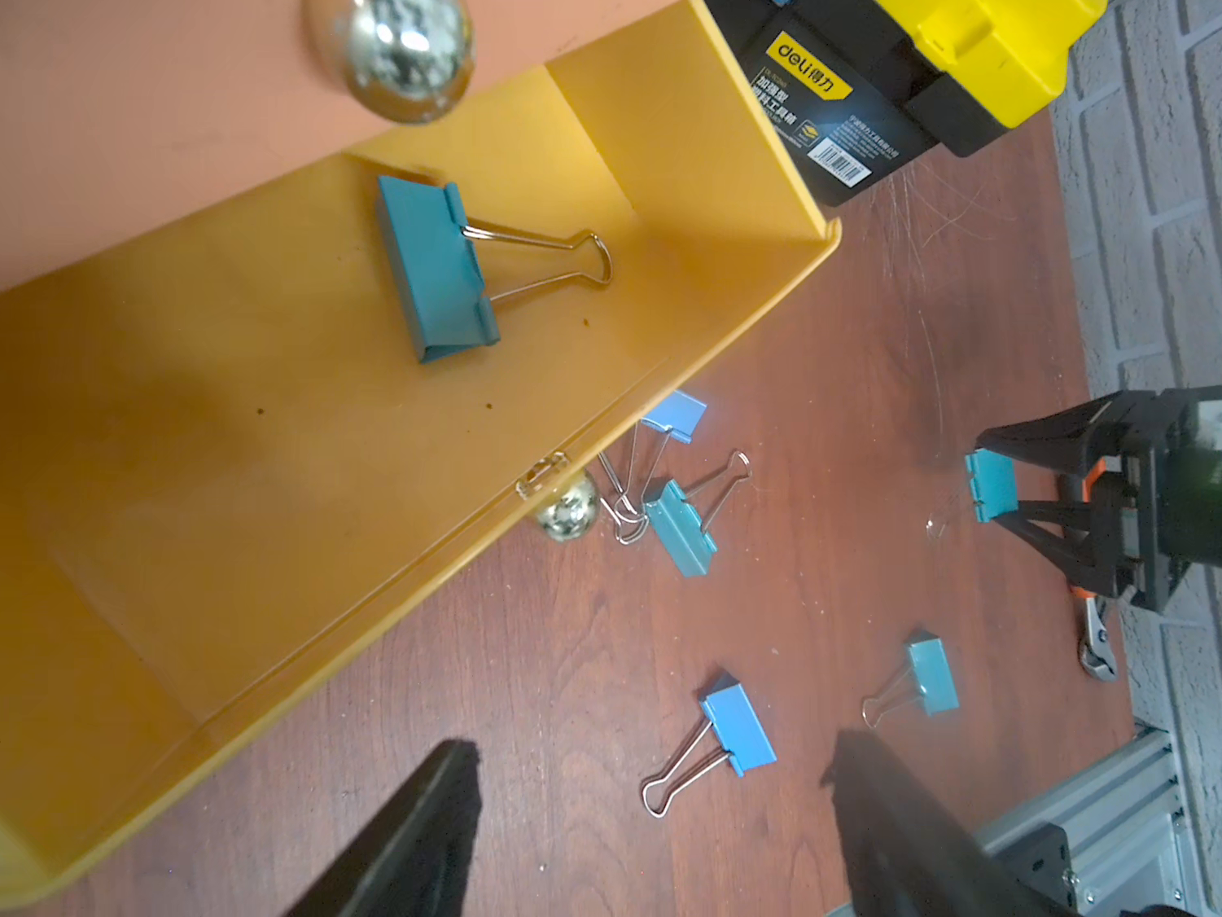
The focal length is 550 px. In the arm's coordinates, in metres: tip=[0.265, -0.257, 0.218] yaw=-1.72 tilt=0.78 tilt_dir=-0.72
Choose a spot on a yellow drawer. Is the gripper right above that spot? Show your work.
Yellow drawer: at (247, 446)
Spot straight below the gripper: (472, 609)
Gap right in the picture ≈ -0.082 m
Gap up in the picture ≈ 0.059 m
Picture right, in the arm's axes = (cos(yaw), sin(yaw)) = (cos(-1.72), sin(-1.72)) = (-0.149, -0.989)
Picture up, in the arm's axes = (-sin(yaw), cos(yaw)) = (0.989, -0.149)
Move = gap right × picture right + gap up × picture up = -0.082 × (-0.149, -0.989) + 0.059 × (0.989, -0.149) = (0.071, 0.072) m
Goal = tip + move = (0.265, -0.257) + (0.071, 0.072) = (0.336, -0.185) m
Length of the move = √(0.071² + 0.072²) = 0.101 m
Lined up (within 0.02 m)? 0.101 ≥ 0.02, so no
